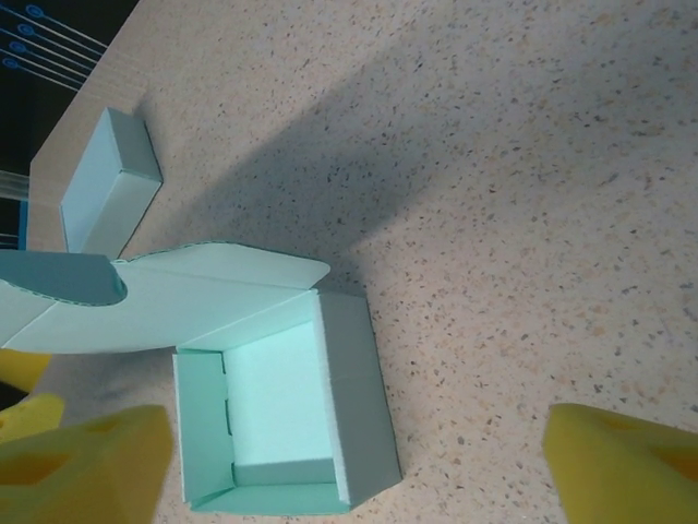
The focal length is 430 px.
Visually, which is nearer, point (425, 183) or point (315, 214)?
point (425, 183)

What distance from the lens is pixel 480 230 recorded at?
0.210 metres

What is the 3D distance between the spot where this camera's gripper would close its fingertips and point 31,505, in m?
0.057

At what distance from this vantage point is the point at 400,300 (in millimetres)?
236

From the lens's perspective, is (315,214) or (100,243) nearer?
(315,214)

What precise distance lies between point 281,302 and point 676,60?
20.7 centimetres

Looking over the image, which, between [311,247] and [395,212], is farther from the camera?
[311,247]

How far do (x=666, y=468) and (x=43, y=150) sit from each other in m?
0.944

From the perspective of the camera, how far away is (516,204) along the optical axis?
20.0 cm

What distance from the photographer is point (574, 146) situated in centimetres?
18.6

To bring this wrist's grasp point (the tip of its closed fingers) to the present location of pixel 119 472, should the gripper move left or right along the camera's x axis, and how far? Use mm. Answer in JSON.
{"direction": "left", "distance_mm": 41}

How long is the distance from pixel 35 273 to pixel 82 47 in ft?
2.073

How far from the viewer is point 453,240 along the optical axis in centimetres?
21.9

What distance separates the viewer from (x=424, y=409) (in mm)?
219

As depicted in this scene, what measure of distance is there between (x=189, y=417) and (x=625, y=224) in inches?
11.12

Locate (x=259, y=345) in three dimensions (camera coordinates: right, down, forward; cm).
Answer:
(-6.6, 5.7, 30.7)

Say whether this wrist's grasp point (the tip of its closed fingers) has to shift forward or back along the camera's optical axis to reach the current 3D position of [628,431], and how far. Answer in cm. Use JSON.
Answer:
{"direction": "back", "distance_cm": 1.9}

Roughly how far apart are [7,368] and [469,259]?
332 mm

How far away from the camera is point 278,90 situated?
1.079 feet

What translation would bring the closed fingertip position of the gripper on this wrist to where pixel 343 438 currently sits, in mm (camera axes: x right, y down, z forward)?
(-5, 47, 109)

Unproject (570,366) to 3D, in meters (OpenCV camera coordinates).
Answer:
(0.092, 0.042, 0.177)

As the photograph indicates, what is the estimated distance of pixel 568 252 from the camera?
7.21 inches

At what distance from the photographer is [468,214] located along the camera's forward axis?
0.215m

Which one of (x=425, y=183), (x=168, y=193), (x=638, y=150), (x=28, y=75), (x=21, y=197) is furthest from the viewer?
(x=21, y=197)

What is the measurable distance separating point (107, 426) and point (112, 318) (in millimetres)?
146

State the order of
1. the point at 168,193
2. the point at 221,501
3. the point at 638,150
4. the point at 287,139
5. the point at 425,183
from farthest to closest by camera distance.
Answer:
the point at 168,193, the point at 287,139, the point at 221,501, the point at 425,183, the point at 638,150

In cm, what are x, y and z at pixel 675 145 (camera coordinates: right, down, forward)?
(12.5, -4.6, 16.3)
